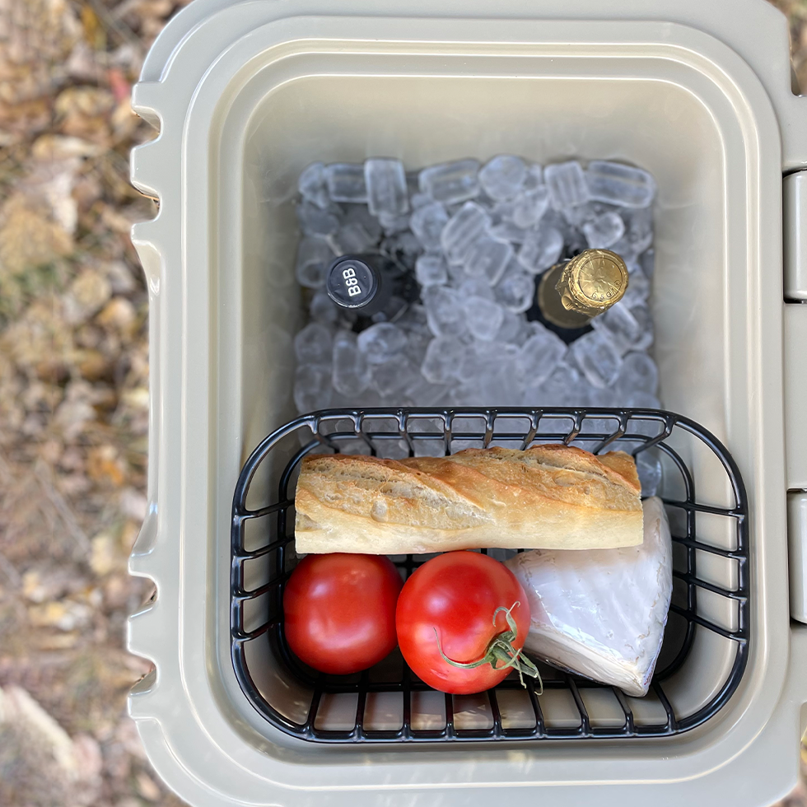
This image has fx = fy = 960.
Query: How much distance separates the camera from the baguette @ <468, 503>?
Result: I'd estimate 53.8 cm.
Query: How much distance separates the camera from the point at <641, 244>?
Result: I'd estimate 67.2 cm.
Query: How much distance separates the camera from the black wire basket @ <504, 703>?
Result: I'd estimate 56.1 cm.
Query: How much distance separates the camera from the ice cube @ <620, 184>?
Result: I'd estimate 65.5 cm.
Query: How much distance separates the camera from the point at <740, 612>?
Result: I'd estimate 53.2 cm.
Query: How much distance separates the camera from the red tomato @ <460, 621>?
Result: I'd estimate 52.0 cm.
